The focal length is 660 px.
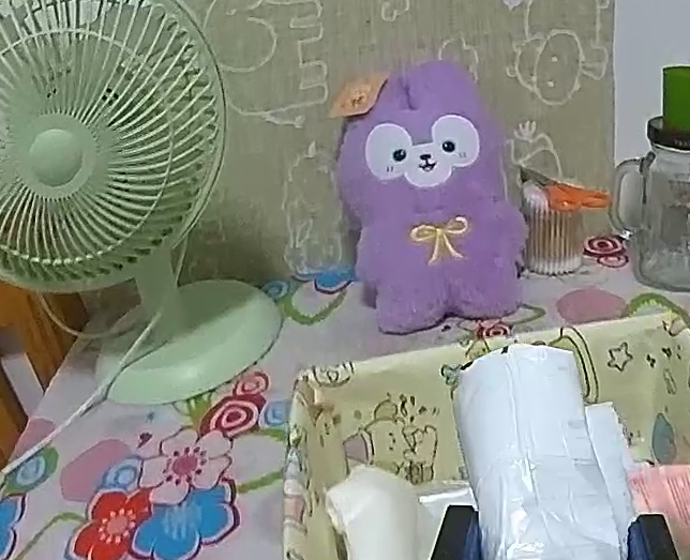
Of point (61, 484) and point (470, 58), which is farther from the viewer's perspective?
point (470, 58)

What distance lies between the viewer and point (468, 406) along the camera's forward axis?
0.127m

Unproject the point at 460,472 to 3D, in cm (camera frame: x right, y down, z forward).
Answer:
(5.9, 10.2, 33.3)

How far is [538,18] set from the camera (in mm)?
544

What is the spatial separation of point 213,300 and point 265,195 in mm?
111

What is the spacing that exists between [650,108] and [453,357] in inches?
16.00

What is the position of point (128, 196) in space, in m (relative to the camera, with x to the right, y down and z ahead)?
(-0.139, -0.054, 0.399)

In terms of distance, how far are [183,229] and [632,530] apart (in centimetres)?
39.3

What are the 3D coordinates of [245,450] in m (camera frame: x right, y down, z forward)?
(-0.070, 0.110, 0.431)

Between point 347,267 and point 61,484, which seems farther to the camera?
point 347,267

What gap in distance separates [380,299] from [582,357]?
235 millimetres

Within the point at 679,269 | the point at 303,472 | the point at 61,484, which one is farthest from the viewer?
the point at 679,269

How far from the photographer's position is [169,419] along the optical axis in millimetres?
481

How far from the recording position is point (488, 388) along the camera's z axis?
12.5cm

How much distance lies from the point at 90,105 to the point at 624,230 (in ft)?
1.437

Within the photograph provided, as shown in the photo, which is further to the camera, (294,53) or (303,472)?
(294,53)

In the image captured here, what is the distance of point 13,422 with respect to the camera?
0.708 metres

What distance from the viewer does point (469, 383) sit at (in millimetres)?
130

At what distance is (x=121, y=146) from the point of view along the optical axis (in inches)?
15.05

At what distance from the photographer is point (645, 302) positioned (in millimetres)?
497

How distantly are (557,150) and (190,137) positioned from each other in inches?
14.00

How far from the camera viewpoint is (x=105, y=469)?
1.440 feet

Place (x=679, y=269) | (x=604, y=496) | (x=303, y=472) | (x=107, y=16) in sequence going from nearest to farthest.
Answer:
1. (x=604, y=496)
2. (x=303, y=472)
3. (x=107, y=16)
4. (x=679, y=269)
